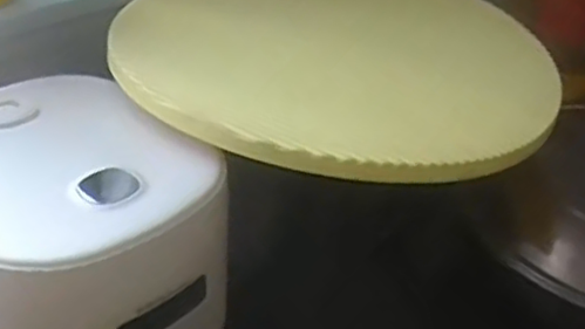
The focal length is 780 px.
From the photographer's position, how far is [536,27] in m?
1.148

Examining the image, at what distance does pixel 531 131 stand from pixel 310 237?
242mm

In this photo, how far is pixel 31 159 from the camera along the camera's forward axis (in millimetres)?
585

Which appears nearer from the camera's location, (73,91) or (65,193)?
(65,193)

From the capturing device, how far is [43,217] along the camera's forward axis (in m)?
0.534

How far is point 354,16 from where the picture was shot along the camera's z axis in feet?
2.485

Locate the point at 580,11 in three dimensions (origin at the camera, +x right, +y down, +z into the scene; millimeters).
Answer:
(390, -208, 1053)

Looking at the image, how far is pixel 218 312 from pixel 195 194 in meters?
0.109

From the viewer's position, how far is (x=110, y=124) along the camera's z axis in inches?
24.18

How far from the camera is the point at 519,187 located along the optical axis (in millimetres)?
698

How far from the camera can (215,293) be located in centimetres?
59.7

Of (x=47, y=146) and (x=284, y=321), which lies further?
(x=284, y=321)

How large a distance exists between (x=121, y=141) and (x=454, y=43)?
321 mm

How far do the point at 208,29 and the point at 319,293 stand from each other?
284 millimetres

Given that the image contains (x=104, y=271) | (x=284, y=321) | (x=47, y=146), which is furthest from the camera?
(x=284, y=321)

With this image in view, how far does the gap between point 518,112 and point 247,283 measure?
0.330 meters

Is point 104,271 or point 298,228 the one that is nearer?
point 104,271

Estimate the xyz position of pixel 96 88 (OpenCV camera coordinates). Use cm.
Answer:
(-16.4, -6.4, 65.7)

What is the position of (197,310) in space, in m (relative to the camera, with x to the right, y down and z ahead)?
(-0.071, 0.109, 0.585)

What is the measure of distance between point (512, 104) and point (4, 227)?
41.8 centimetres

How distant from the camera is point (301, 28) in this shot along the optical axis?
75.8cm

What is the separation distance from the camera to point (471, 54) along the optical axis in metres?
0.712

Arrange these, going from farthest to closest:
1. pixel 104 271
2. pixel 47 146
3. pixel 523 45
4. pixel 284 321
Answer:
pixel 284 321 > pixel 523 45 > pixel 47 146 > pixel 104 271
